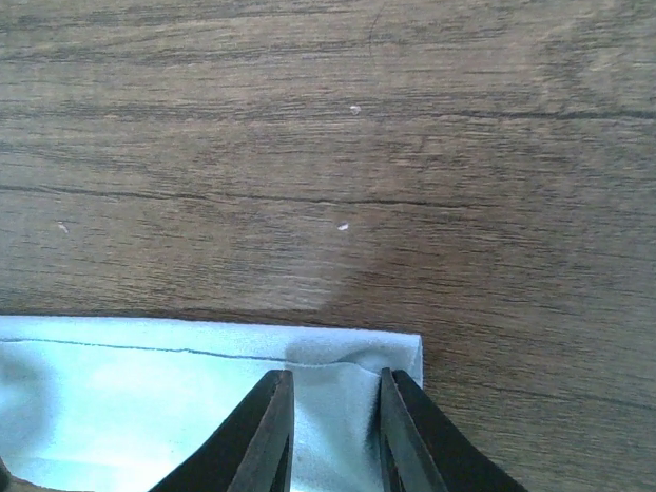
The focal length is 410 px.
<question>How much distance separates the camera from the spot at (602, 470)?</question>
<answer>~91 millimetres</answer>
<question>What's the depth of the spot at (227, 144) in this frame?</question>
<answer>~105 millimetres</answer>
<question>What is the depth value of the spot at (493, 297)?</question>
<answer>~93 millimetres</answer>
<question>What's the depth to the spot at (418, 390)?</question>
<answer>~80 millimetres</answer>
